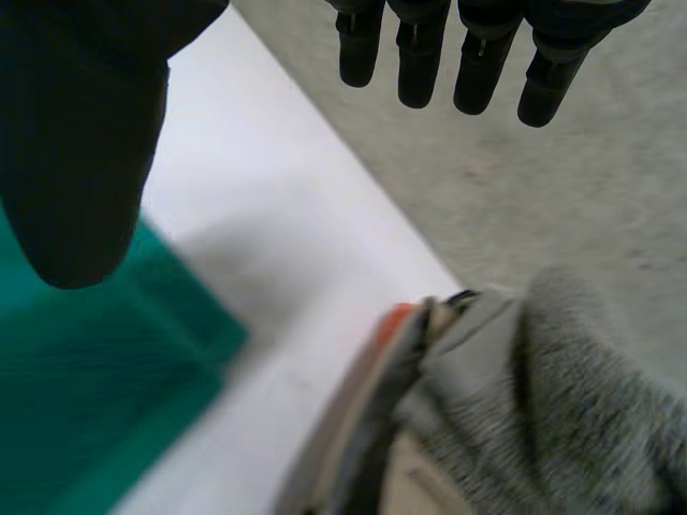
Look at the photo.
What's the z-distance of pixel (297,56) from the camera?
The depth is 0.588 m.
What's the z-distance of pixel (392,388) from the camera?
The depth is 0.225 m.
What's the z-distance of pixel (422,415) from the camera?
The depth is 0.179 m.
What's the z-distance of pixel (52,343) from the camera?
The depth is 0.181 m.
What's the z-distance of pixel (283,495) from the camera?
The depth is 0.221 m.
